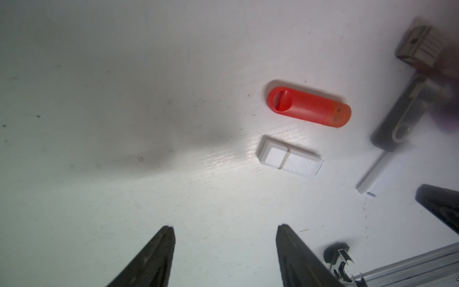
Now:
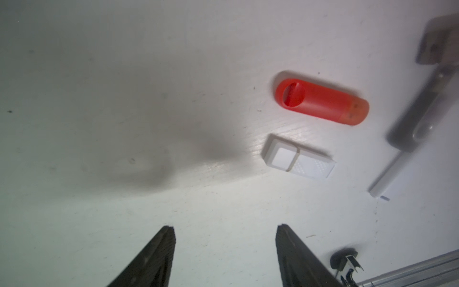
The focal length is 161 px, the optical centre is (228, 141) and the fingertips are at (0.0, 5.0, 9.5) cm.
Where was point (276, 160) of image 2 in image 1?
[269, 159]
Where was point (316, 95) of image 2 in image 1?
[303, 101]
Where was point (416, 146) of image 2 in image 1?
[397, 146]
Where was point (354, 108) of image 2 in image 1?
[337, 112]
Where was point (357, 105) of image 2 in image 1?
[340, 109]
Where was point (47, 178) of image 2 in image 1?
[65, 174]
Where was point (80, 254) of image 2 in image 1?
[92, 245]
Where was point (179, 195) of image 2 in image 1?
[182, 191]
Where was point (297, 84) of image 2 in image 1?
[286, 91]
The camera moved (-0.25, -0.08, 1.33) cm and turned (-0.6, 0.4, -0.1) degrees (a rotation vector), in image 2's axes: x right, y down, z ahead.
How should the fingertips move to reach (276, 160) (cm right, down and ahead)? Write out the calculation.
Match in image 1: (269, 159)
Lens distortion: small
With the camera's turn undone = (269, 159) rotated by (0.6, -0.4, 0.1) degrees = (268, 157)
Disparity in x = 268 - 276 = -8 px, too small to triangulate
Depth ≈ 11.1 cm
Right of the camera = (x - centre x) * depth / focal length = (276 - 228) * 11.1 / 161 = 3.3 cm
Down from the camera = (y - centre y) * depth / focal length = (160 - 141) * 11.1 / 161 = 1.3 cm
From the fingertips = (right, down, depth) - fingertips = (3.3, 1.3, 11.1) - (0.0, 5.0, 9.5) = (3.3, -3.7, 1.6) cm
Would the fingertips close on that exact spot? no
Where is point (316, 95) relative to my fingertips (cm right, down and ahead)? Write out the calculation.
Match in image 1: (303, 101)
Lens distortion: small
With the camera's turn undone = (303, 101) rotated by (0.6, -0.4, 0.1) degrees = (302, 99)
Disparity in x = 302 - 316 = -14 px
Pixels from centre = 302 - 228 = 74 px
Depth = (focal length * move right - pixels from centre * move ahead) / disparity = (161 * (-0.25) - 74 * 1.33) / (-14) = (-40.25 - 98.42) / (-14) = -138.67 / (-14) = 9.9 cm
Right of the camera ≈ 5.5 cm
Down from the camera ≈ -2.7 cm
From the fingertips = (right, down, depth) - fingertips = (5.5, -2.7, 9.9) - (0.0, 5.0, 9.5) = (5.5, -7.7, 0.4) cm
Would the fingertips close on that exact spot? no
